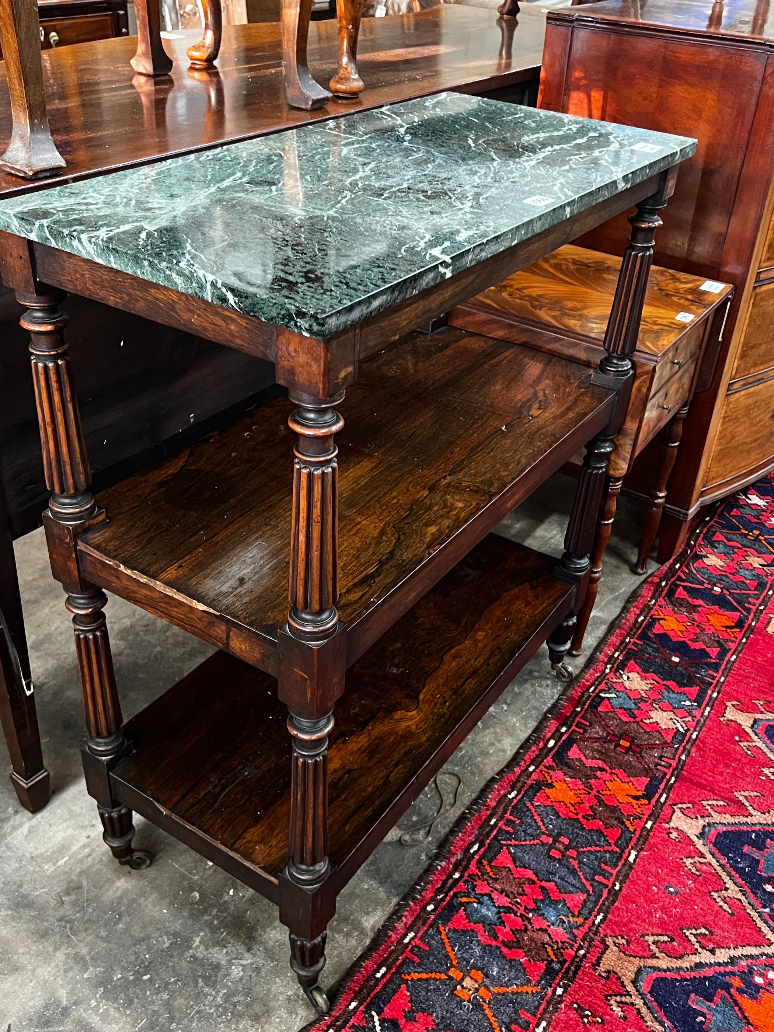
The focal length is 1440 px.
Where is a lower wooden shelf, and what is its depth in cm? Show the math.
Location: (370, 737)
Endpoints: (160, 823), (573, 592)
Size in the image = √((573 - 160)² + (823 - 592)²) = 473 px
Actual size ≈ 74.2 cm
Distance = focal length × actual size / size in the image = 1440 × 74.2 / 473 = 225.9 cm
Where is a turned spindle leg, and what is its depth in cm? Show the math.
Location: (311, 659)
Endpoints: (311, 1000), (316, 401)
Size in the image = √((316 - 311)² + (1000 - 401)²) = 599 px
Actual size ≈ 75.1 cm
Distance = focal length × actual size / size in the image = 1440 × 75.1 / 599 = 180.5 cm
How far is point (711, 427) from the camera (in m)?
2.984
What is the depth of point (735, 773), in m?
2.582
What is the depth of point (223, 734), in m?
2.251
